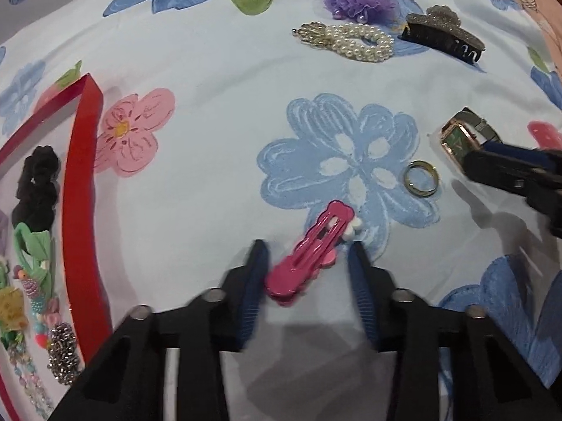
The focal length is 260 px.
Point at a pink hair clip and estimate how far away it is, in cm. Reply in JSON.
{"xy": [307, 258], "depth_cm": 11.4}
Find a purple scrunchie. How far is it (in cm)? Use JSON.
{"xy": [356, 1], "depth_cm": 21.3}
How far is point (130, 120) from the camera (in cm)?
15.0
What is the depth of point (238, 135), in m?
0.15
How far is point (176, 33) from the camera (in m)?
0.19
